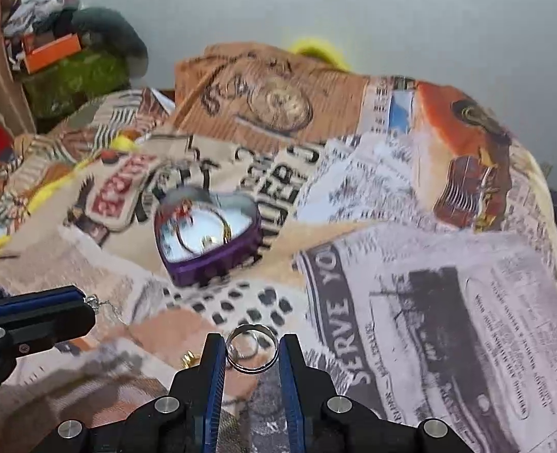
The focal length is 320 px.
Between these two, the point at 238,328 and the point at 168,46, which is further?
the point at 168,46

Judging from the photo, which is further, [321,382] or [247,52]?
[247,52]

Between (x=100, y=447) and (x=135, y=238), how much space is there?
27.9 cm

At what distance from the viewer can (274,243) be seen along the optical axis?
0.29 meters

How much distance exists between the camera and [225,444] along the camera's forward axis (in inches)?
5.10

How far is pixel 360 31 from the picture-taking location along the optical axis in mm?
1102

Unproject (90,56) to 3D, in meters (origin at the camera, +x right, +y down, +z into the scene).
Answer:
(-0.878, -0.877, 1.192)

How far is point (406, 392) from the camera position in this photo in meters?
0.17

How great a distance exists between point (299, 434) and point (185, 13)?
164.2 cm

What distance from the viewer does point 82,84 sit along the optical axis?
1.21m

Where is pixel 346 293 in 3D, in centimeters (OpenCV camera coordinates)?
(4.8, 4.5, 21.1)

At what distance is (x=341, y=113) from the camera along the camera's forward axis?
0.60m

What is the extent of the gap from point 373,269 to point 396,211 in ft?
0.29

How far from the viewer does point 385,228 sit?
10.39 inches

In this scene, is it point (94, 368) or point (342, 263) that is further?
point (342, 263)

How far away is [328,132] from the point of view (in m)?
0.56

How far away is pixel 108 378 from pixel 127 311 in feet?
0.29

